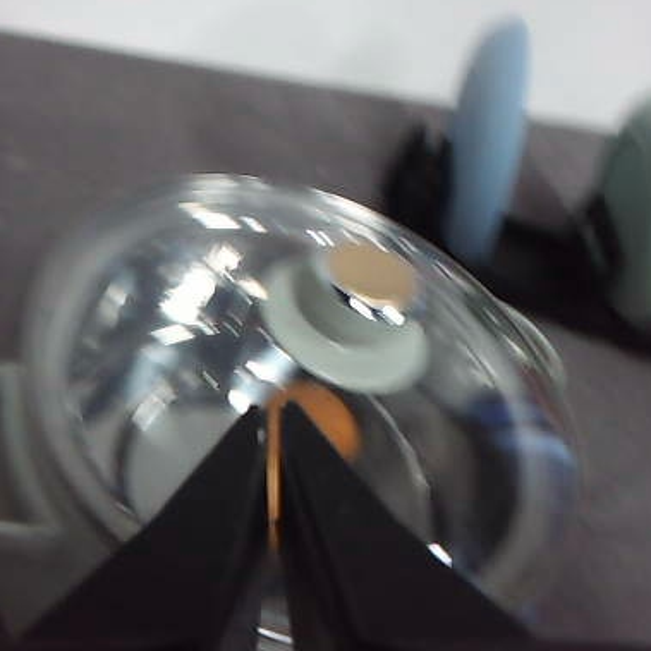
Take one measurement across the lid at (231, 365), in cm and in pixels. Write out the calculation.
Actual size ≈ 24.7 cm
Edges: (27, 332), (566, 421)
Size in the image = √((566 − 27)² + (421 − 332)²) = 546 px
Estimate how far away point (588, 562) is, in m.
0.486
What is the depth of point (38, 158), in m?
0.609
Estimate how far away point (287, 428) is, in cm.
11.6
